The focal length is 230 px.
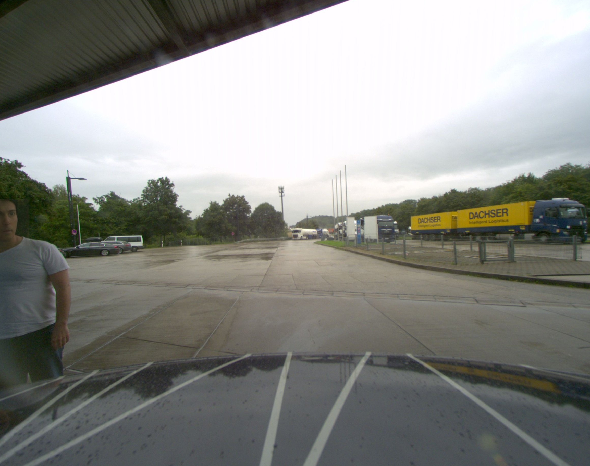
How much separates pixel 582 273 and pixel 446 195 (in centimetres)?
5575

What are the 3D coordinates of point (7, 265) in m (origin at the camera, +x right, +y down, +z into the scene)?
(-1.85, 0.21, 1.44)

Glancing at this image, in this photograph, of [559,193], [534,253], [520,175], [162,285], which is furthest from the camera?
[520,175]

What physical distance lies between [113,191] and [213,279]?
287ft

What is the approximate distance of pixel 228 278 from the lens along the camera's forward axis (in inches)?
355

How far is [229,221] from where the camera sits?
54.8 m

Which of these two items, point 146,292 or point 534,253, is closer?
point 146,292

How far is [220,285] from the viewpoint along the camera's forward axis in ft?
25.3

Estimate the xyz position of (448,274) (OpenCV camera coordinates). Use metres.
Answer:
(5.39, 1.47, 8.31)

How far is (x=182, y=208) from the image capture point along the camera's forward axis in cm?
4724

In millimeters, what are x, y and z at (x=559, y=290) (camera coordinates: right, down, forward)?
(6638, 1461, 5986)

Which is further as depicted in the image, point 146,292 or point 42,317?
point 146,292

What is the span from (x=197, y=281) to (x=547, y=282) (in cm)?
1059

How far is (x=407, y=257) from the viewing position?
41.5 ft

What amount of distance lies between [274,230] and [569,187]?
190ft

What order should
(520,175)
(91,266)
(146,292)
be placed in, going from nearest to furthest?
(146,292), (91,266), (520,175)

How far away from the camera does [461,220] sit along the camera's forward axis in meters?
29.4

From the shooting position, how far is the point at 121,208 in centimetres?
3813

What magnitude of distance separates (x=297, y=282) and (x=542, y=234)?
26386 mm

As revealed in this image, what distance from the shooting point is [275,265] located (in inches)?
487

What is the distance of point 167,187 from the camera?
145 feet

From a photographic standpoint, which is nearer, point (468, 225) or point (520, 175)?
point (468, 225)

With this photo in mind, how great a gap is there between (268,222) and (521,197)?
5088 cm
